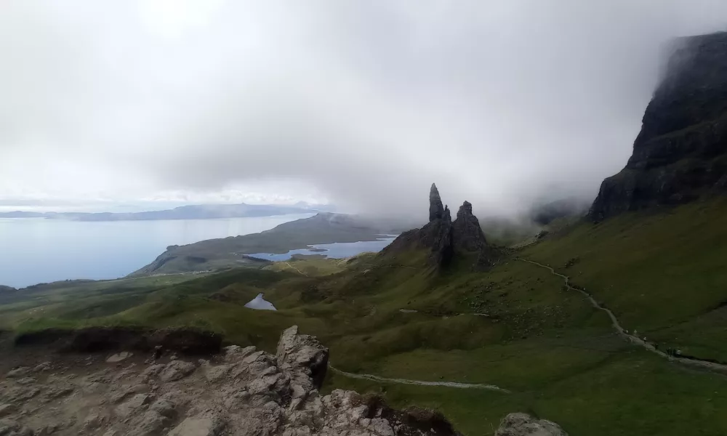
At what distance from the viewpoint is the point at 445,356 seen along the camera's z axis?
79.9m

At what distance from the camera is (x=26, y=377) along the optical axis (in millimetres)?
23516

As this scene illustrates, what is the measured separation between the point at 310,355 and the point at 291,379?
19.0 ft

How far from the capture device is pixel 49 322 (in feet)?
98.2

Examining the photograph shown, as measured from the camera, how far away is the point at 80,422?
20.1 metres

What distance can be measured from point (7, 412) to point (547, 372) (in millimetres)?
68124

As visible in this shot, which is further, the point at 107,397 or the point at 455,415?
the point at 455,415

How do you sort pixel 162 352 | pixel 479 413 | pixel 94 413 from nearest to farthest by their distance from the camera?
pixel 94 413
pixel 162 352
pixel 479 413

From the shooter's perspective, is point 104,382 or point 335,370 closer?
point 104,382

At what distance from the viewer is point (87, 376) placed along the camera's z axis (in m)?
24.5

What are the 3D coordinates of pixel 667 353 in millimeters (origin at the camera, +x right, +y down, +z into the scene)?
(51249, 22839, 56531)

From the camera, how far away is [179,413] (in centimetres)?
2095

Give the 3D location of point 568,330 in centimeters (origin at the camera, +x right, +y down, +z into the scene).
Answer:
(4798, 2651, 7869)

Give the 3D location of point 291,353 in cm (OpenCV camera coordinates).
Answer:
(-699, 1323, 3275)

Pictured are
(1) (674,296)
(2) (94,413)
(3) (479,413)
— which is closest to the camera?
(2) (94,413)

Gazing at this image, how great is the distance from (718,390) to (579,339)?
1144 inches

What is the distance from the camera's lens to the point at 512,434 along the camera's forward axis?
75.4ft

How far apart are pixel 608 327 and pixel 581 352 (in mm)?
16942

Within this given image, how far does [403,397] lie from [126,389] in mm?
50053

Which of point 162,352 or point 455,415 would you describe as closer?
point 162,352

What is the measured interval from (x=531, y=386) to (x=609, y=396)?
37.1 ft

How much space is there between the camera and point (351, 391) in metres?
24.8

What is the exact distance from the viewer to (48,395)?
867 inches
